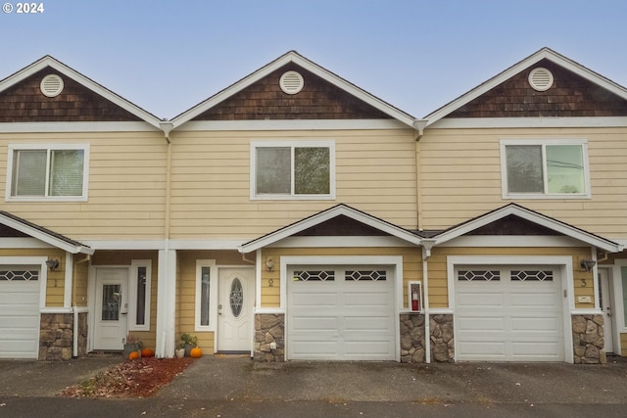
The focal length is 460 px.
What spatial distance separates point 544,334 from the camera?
9.50 metres

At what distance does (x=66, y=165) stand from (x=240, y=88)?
440cm

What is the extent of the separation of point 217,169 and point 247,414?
5.78 m

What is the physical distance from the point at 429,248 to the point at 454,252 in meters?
0.71

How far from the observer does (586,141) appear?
405 inches

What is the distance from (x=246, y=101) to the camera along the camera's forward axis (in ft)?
34.9

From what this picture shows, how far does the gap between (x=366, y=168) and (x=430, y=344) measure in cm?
400

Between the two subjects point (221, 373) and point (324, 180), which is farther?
point (324, 180)

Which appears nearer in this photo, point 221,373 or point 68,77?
point 221,373

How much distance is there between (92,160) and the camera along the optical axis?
34.4 feet

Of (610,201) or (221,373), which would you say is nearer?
(221,373)

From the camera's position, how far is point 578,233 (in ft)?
30.5

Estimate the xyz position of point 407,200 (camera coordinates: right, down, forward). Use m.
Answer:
(2.10, -0.20, 10.28)

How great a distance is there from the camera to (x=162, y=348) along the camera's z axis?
9.81m

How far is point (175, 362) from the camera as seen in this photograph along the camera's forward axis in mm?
9453

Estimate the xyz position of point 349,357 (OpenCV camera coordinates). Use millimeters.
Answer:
(743, 3096, 9516)

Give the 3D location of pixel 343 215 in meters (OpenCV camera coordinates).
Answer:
(0.63, 0.14, 9.62)

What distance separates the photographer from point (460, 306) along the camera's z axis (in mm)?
9695

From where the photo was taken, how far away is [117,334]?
1079cm

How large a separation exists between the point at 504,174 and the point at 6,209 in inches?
442

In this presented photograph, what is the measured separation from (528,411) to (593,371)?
327cm
